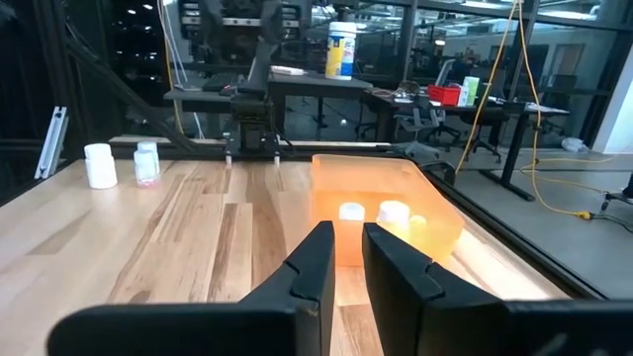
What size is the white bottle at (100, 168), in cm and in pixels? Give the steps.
Real span ≈ 7.7 cm
Endpoints: (96, 143), (104, 188)
Span in the image = sqrt((104 - 96)^2 + (188 - 143)^2) = 46 px
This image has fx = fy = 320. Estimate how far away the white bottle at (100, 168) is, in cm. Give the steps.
Depth = focal length * real span / span in the image = 320 * 7.7 / 46 = 53.6 cm
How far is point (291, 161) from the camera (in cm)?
76.3
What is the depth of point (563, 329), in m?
0.036
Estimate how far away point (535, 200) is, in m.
2.822
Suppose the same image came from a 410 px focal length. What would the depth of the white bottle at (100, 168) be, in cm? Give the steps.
Depth = focal length * real span / span in the image = 410 * 7.7 / 46 = 68.6 cm
